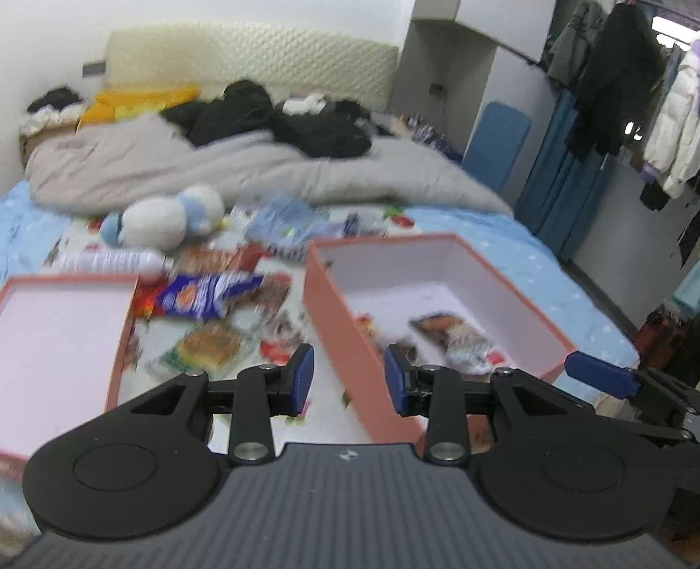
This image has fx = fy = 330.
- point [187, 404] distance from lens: 7.7 cm
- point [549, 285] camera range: 80.4 cm
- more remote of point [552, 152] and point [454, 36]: Point [552, 152]
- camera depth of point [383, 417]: 35.2 cm
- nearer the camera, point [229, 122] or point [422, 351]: Point [422, 351]
